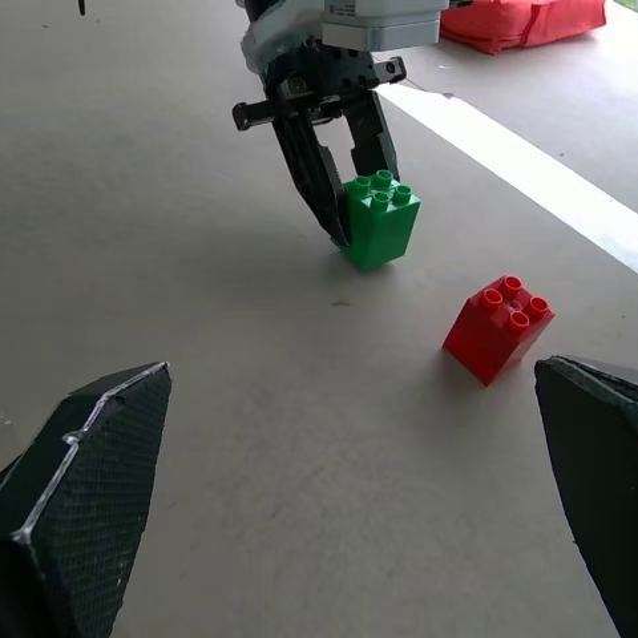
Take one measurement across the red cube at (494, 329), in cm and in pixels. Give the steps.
True span ≈ 4.5 cm
Endpoints: (465, 365), (526, 290)
Span in the image = √((526 − 465)² + (365 − 290)²) = 97 px
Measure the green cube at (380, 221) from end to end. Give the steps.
True span ≈ 5.1 cm
Endpoints: (377, 267), (385, 171)
Span in the image = √((385 − 377)² + (267 − 171)²) = 96 px
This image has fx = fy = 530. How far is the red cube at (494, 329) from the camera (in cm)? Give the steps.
Distance = focal length × true span ÷ span in the image = 530 × 4.5 ÷ 97 = 24.6 cm
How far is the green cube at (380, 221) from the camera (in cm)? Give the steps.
Distance = focal length × true span ÷ span in the image = 530 × 5.1 ÷ 96 = 28.2 cm
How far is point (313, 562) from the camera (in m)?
0.192
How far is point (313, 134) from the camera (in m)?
0.265
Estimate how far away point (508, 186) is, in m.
0.359
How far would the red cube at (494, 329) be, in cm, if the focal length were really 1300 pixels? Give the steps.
Distance = focal length × true span ÷ span in the image = 1300 × 4.5 ÷ 97 = 60.3 cm
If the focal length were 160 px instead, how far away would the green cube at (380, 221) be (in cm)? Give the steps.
Distance = focal length × true span ÷ span in the image = 160 × 5.1 ÷ 96 = 8.5 cm
